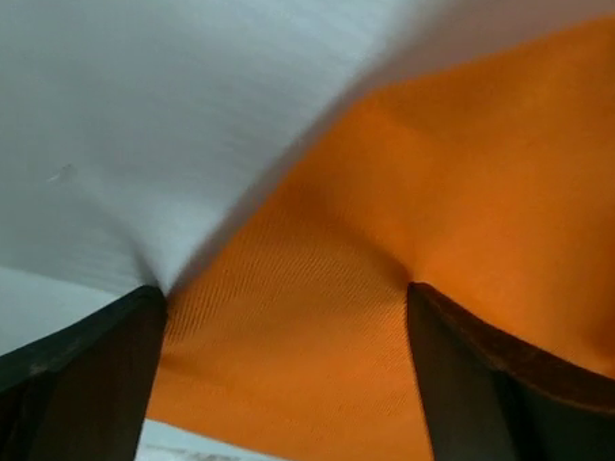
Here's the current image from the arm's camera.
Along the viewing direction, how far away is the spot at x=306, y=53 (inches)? Looks like 4.2 in.
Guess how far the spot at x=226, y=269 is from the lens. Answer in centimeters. That's 14.5 cm.
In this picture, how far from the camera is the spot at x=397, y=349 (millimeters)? The camera is 178 mm from the spot at x=397, y=349.
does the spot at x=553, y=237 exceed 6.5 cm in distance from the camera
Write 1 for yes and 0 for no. 1
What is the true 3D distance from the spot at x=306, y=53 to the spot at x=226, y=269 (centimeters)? Approximately 6.4 cm.
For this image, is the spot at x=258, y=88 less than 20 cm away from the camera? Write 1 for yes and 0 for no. 1
